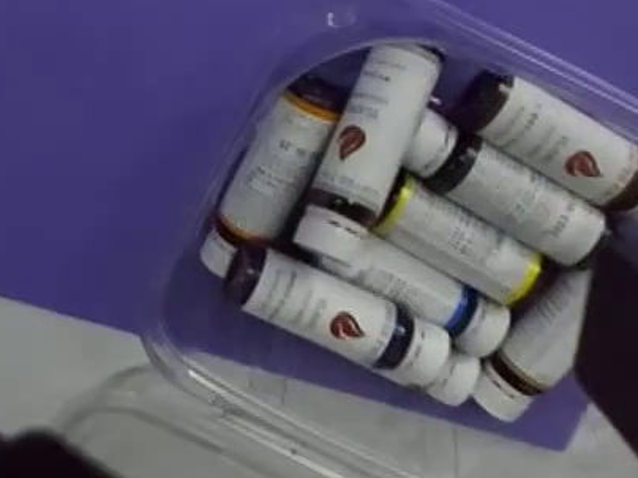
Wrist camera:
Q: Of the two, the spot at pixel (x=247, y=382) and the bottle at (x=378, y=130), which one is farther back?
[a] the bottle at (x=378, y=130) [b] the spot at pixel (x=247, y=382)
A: b
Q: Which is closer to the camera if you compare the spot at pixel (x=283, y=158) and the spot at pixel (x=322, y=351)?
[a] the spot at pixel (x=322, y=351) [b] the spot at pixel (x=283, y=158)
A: b
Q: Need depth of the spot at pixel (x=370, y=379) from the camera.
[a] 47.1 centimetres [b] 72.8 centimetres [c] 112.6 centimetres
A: a
